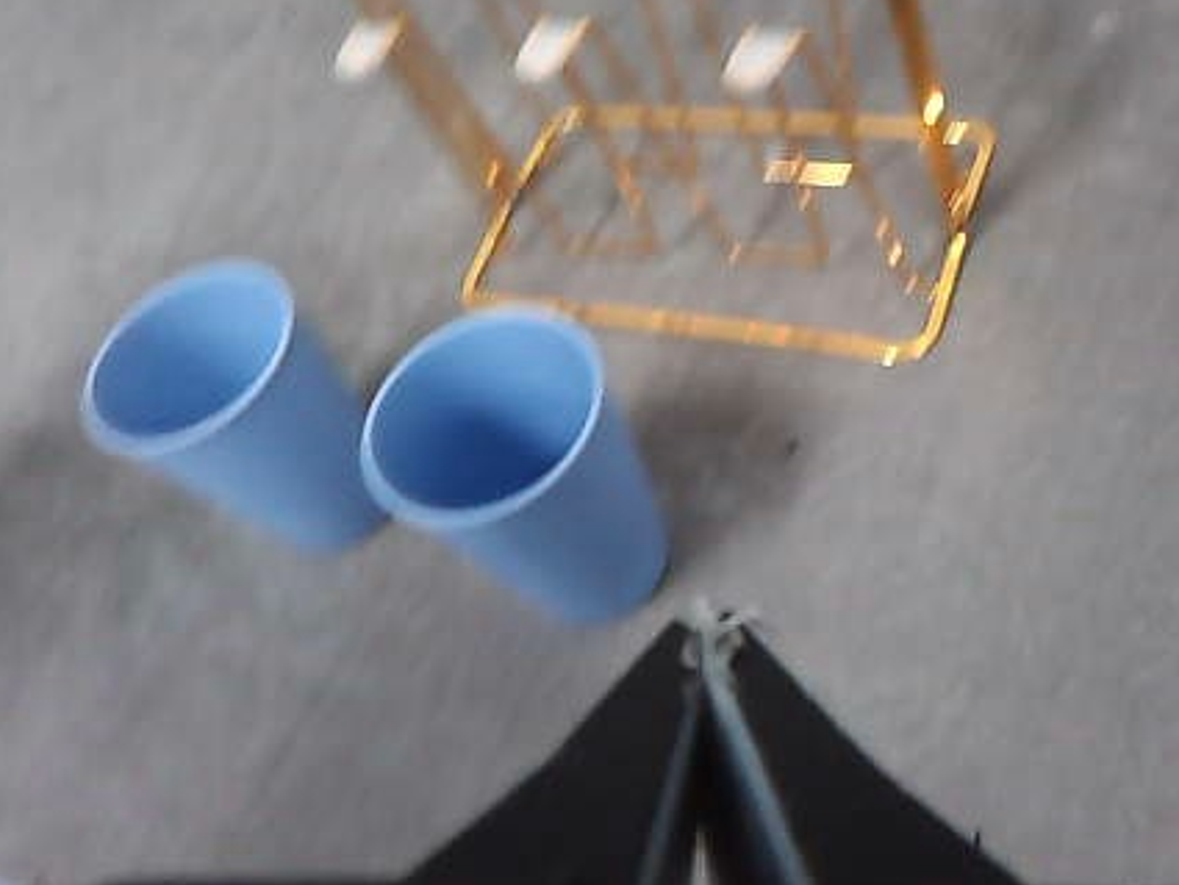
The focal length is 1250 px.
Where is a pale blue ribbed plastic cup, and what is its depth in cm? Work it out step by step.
Position in the image: (495, 436)
Endpoints: (399, 364), (663, 533)
Span in the image = sqrt((663 - 399)^2 + (533 - 364)^2) = 313 px
Real span ≈ 11.1 cm
Depth = focal length * real span / span in the image = 1250 * 11.1 / 313 = 44.3 cm
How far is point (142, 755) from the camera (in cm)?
48.8
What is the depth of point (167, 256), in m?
0.659
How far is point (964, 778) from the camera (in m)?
0.397
